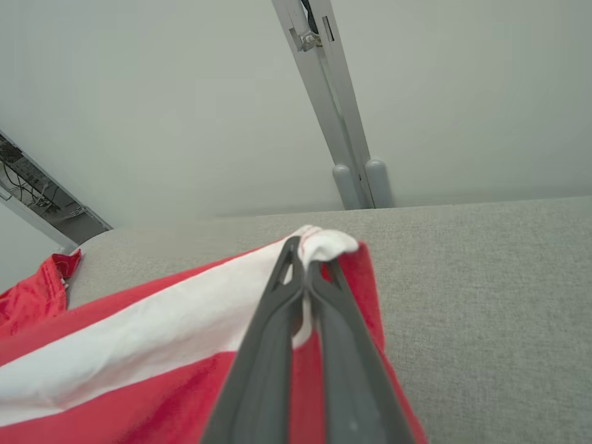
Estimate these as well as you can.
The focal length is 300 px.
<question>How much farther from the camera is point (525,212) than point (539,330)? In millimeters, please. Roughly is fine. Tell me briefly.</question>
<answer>Roughly 73 mm farther from the camera.</answer>
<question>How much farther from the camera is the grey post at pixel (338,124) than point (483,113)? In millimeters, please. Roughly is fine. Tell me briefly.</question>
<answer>Roughly 93 mm farther from the camera.</answer>
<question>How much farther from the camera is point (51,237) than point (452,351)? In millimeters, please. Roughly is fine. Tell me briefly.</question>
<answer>Roughly 652 mm farther from the camera.</answer>
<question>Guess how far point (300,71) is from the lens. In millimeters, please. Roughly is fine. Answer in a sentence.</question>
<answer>It's about 506 mm away.</answer>
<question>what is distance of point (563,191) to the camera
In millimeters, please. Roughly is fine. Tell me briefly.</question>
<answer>Close to 514 mm.</answer>
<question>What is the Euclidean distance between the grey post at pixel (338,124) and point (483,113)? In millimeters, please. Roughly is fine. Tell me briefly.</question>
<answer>Estimated: 231 mm.</answer>
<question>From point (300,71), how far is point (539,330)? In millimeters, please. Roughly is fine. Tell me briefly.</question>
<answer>Around 472 mm.</answer>
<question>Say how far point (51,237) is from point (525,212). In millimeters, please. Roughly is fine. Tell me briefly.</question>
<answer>Just about 1082 mm.</answer>
